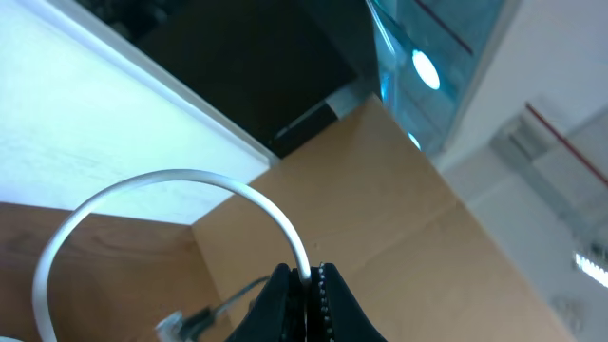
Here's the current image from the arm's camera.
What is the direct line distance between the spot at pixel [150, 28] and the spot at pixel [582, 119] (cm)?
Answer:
328.6 cm
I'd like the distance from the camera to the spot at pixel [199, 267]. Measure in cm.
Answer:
98.9 cm
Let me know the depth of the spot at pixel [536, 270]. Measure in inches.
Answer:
106.7 in
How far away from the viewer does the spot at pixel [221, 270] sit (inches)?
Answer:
39.9 in
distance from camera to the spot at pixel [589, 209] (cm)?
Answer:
254.8 cm
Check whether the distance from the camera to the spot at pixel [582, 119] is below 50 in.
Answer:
No
